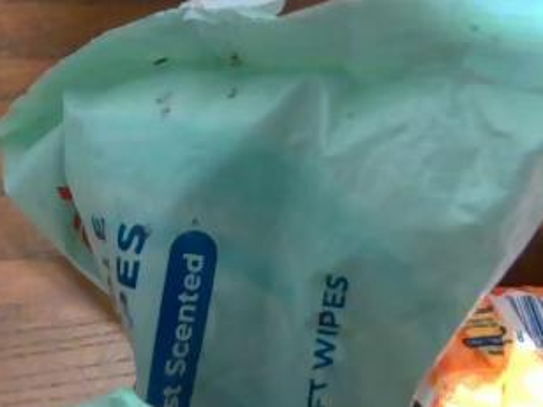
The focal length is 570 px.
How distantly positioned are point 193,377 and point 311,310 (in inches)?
0.66

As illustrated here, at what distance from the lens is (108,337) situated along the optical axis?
143 mm

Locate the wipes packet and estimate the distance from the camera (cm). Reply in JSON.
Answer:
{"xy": [328, 247], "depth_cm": 7.2}

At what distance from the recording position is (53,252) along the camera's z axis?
139 mm

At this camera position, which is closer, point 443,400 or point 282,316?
point 282,316

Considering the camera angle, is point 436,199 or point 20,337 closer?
point 436,199

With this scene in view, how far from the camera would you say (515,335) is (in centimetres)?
11.8

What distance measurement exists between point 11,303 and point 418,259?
0.353ft

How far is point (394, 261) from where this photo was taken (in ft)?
0.236

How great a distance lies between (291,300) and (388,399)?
0.054 ft

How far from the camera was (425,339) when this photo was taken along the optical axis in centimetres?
7.2

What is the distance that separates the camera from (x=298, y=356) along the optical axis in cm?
7.1

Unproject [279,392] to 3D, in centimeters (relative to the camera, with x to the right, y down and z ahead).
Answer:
(0.1, 2.3, 7.1)

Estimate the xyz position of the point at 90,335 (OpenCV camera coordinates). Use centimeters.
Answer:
(-4.4, 3.2, 14.3)

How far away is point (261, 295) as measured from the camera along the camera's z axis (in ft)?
0.239

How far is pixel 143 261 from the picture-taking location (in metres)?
0.074

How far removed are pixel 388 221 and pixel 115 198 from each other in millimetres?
36

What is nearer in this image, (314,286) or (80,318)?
(314,286)
